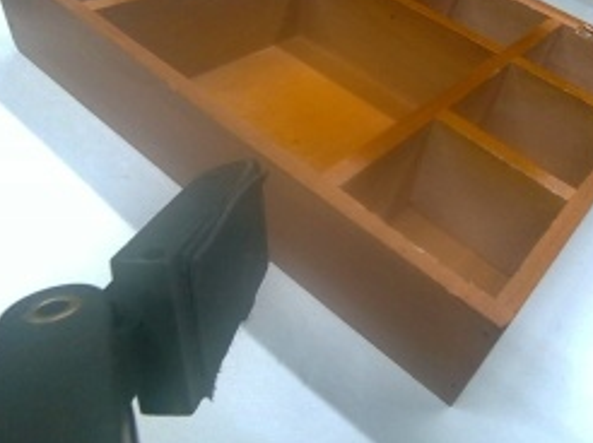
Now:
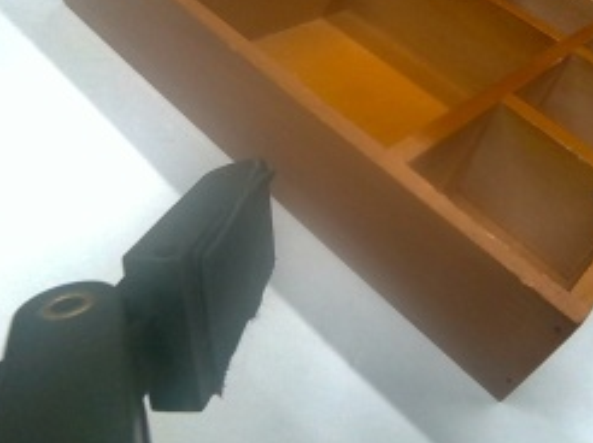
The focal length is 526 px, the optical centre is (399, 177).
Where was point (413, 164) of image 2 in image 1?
[345, 187]
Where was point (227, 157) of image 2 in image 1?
[182, 190]
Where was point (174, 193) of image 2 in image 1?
[130, 229]
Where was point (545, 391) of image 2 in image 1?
[495, 392]
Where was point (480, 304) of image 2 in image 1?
[419, 315]
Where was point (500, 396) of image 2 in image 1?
[449, 401]
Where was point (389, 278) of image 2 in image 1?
[338, 295]
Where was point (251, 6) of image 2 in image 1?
[201, 40]
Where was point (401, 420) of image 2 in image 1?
[354, 431]
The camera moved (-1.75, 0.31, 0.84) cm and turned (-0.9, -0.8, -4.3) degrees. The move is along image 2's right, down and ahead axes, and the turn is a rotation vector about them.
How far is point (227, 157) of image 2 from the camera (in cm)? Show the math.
In image 1: (182, 190)
Lens distortion: small
With the camera's turn undone = (182, 190) rotated by (0.9, 0.8, 4.3) degrees = (190, 166)
Shift in x = 190 - 227 = -37 px
Pixels from centre = 190 - 399 = -209 px
Depth = (focal length * move right - pixels from centre * move ahead) / shift = (526 * (-1.75) - (-209) * 0.84) / (-37) = (-920.5 - (-175.56)) / (-37) = -744.94 / (-37) = 20.1 cm
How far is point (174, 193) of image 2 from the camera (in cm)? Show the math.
In image 1: (130, 229)
Lens distortion: small
With the camera's turn undone = (130, 229) rotated by (0.9, 0.8, 4.3) degrees = (137, 200)
Shift in x = 137 - 174 = -37 px
Pixels from centre = 137 - 399 = -262 px
Depth = (focal length * move right - pixels from centre * move ahead) / shift = (526 * (-1.75) - (-262) * 0.84) / (-37) = (-920.5 - (-220.08)) / (-37) = -700.42 / (-37) = 18.9 cm
